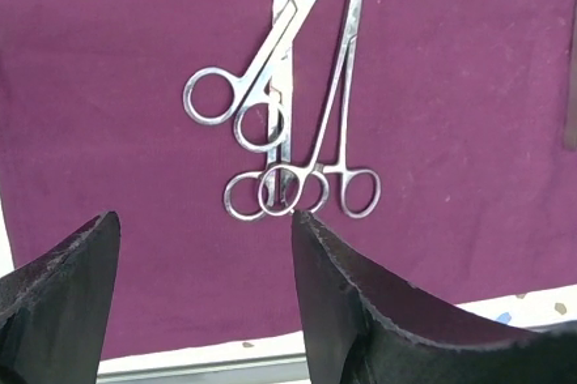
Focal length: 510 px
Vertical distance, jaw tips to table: 11 cm
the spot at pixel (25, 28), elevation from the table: 0 cm
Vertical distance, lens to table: 25 cm
